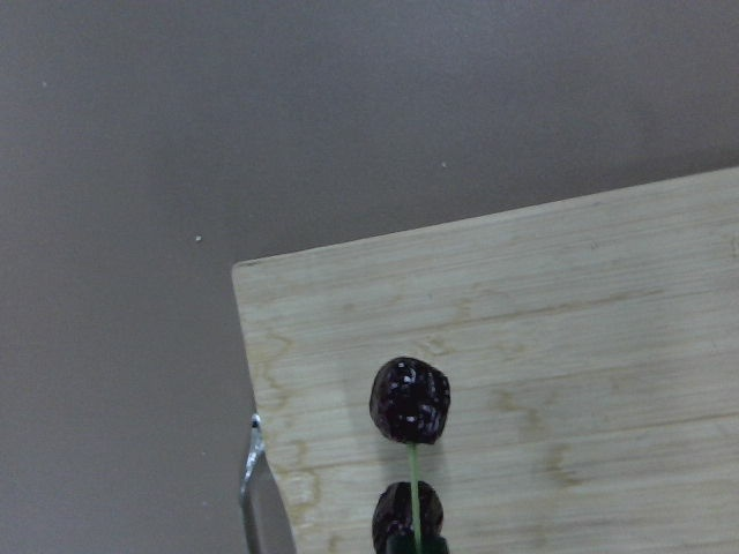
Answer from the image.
Query: what is distance of the spot at pixel (458, 242) to the camera
Report lengths in cm.
Result: 20.0
Query: Who's closer to the camera, the cherry seen at (410, 399) or the spot at pixel (477, 435)?
Result: cherry seen at (410, 399)
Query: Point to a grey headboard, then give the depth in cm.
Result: can't see any grey headboard
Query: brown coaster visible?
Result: no
